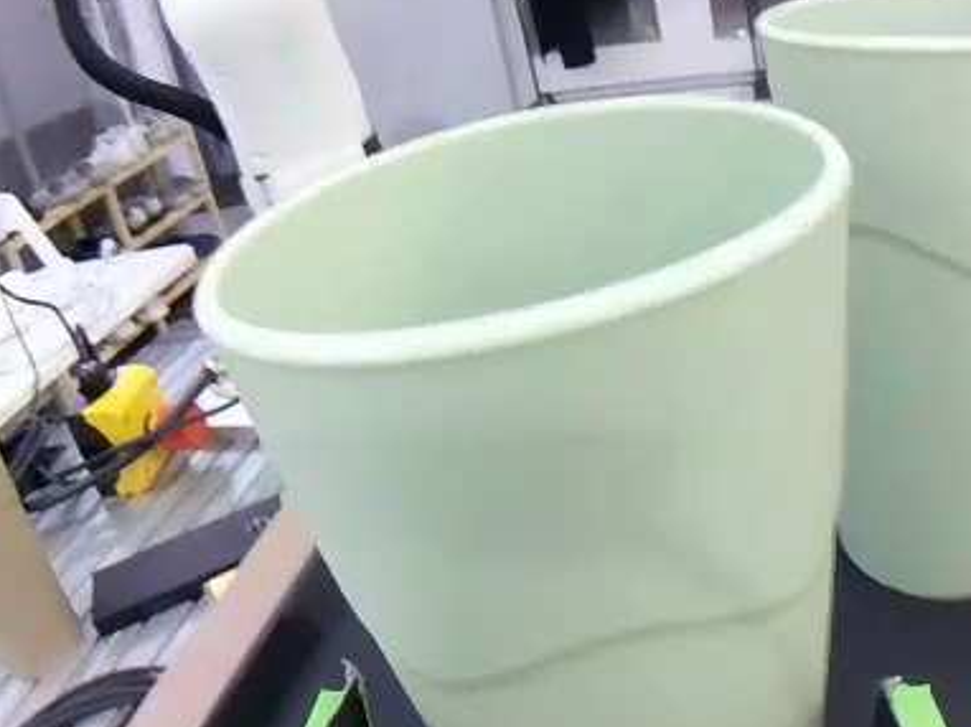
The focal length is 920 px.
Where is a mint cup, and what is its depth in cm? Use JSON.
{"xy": [535, 352], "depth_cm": 8.4}
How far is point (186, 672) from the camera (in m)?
0.283
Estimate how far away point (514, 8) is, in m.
3.595
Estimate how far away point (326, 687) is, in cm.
26.6
